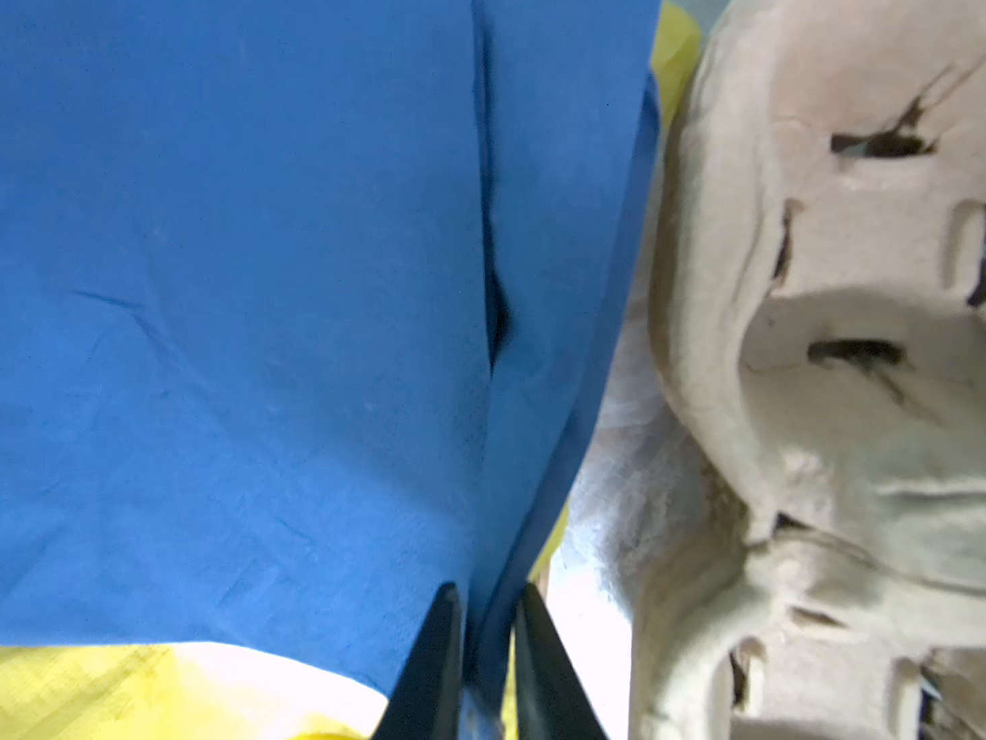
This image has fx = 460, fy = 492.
Project the fingertip-to-blue cloth located at (x=187, y=171) vector onto the approach axis: how long is it? Roughly is fine.
~63 mm
Relative to the gripper's current aim, how far over and up or down is the blue cloth located at (x=187, y=171)? Roughly is fine.
left: 74 mm / up: 73 mm
